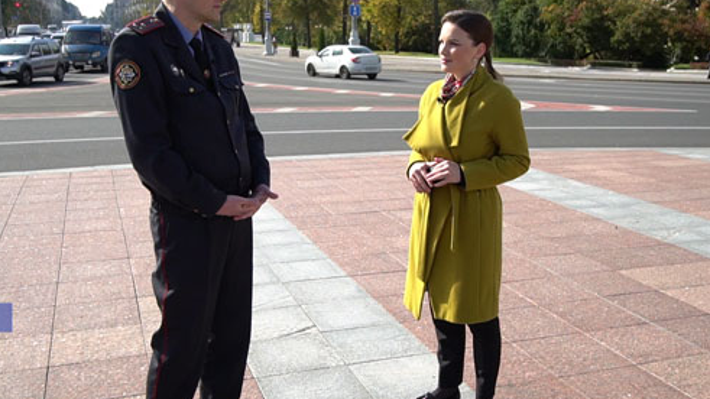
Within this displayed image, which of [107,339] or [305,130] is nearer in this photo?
[107,339]

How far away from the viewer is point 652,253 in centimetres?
578

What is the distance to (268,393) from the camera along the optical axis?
353 centimetres

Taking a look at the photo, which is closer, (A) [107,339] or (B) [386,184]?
(A) [107,339]

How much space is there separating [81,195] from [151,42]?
5.80 meters

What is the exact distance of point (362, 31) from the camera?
7792 centimetres

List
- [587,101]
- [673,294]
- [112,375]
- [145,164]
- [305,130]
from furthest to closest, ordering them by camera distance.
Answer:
[587,101]
[305,130]
[673,294]
[112,375]
[145,164]

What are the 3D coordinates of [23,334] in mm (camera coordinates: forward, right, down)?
(4241, -1946, 794)

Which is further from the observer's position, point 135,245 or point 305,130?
point 305,130

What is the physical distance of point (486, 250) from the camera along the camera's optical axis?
3.03 metres

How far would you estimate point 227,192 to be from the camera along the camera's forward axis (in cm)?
269

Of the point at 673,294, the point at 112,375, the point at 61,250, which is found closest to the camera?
the point at 112,375

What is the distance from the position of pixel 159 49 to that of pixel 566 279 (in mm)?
3653

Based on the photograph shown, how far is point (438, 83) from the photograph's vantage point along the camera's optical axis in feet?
11.0

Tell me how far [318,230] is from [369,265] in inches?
43.9

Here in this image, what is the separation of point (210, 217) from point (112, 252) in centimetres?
350

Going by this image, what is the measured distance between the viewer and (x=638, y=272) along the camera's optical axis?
531cm

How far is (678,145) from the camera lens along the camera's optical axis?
39.9 feet

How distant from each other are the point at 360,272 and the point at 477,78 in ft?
8.60

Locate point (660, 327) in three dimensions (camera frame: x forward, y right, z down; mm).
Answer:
(4289, 1892, 793)

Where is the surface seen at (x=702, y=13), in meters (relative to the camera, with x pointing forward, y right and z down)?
(43.60, 22.13, -11.85)

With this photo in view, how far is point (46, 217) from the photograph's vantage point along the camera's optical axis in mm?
6870

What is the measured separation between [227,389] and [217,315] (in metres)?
0.33
